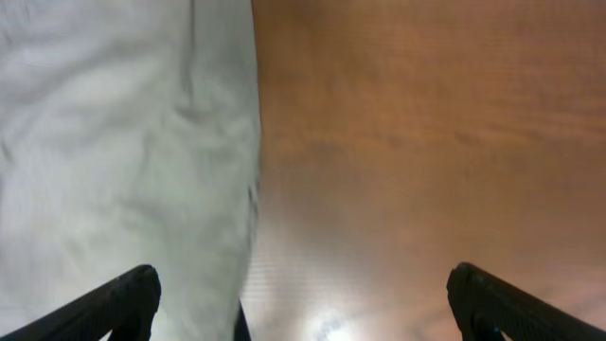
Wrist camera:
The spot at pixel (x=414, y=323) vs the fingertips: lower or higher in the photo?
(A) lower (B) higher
A
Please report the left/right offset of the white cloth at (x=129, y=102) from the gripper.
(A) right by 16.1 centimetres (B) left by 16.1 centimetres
B
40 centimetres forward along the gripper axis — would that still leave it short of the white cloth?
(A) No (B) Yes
A
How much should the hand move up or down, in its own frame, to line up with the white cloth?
up by 0.6 centimetres
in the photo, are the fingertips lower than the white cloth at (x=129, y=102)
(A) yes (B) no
A
